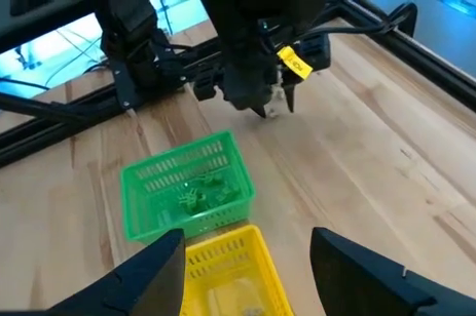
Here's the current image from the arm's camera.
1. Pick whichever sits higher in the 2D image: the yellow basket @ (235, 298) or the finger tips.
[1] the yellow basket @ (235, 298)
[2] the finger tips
[2] the finger tips
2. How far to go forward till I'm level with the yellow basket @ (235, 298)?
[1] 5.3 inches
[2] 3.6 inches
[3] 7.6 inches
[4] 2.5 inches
[3] 7.6 inches
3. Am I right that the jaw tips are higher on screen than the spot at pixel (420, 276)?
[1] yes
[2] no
[1] yes
